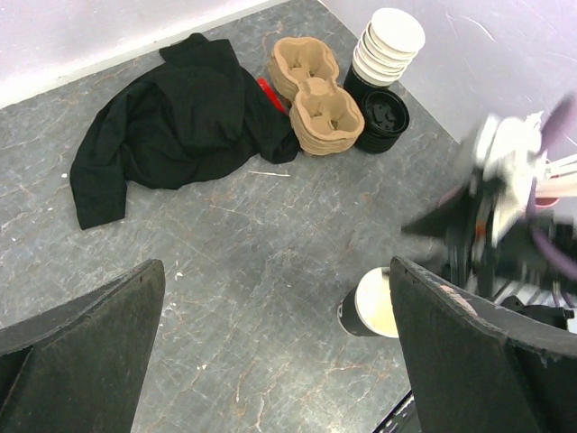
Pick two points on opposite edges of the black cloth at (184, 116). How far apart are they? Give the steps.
Actual size ≈ 29.8 cm
Opposite edges: (77, 153), (261, 90)
Size in the image = √((261 − 77)² + (153 − 90)²) = 194 px
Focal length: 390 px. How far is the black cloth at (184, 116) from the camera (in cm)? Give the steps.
Depth = focal length × actual size / size in the image = 390 × 29.8 / 194 = 59.9 cm
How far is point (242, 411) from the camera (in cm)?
50.0
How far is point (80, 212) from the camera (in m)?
0.536
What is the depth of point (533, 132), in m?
0.258
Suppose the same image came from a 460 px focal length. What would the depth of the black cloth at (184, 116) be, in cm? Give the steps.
Depth = focal length × actual size / size in the image = 460 × 29.8 / 194 = 70.7 cm
